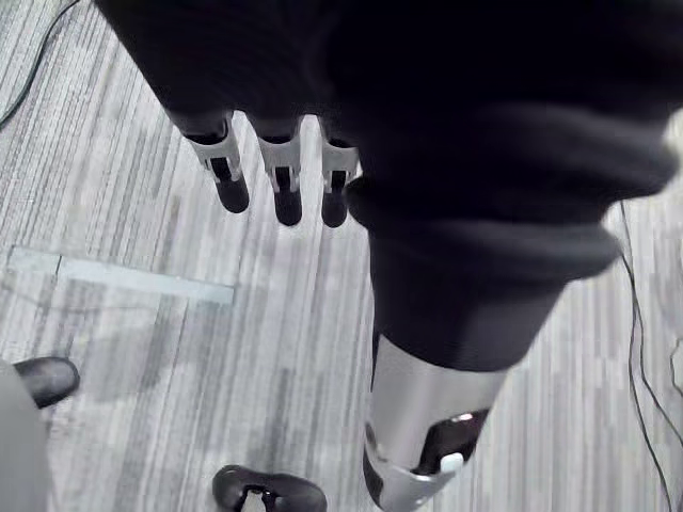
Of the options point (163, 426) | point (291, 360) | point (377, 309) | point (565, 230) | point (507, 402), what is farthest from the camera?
point (507, 402)

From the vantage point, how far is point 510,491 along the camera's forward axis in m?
0.79

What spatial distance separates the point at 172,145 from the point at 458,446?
0.65 m

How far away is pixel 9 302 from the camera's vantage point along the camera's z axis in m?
0.45

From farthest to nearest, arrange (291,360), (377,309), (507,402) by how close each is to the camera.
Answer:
1. (507,402)
2. (291,360)
3. (377,309)

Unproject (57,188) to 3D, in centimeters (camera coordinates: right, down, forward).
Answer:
(-45.0, -12.1, 49.2)

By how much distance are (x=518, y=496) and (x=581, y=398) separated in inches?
14.51

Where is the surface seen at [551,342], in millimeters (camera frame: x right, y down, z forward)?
(592, 224, 936)

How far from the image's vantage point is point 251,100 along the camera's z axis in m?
0.06

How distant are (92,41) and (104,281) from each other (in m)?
0.41

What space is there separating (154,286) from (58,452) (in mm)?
260

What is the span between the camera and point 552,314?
3.143 ft

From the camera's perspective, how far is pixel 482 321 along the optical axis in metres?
0.05

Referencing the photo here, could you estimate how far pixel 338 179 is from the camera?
12.8 cm

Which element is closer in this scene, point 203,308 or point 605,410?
point 203,308

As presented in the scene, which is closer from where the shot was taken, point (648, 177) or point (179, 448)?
point (648, 177)

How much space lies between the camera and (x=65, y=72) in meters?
0.52

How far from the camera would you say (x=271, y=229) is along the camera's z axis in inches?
24.43

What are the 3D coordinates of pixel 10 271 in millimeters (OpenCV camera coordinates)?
(-486, 7, 455)

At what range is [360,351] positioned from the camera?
663 millimetres

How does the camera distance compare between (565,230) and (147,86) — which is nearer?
(565,230)

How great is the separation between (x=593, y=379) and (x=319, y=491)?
932 millimetres
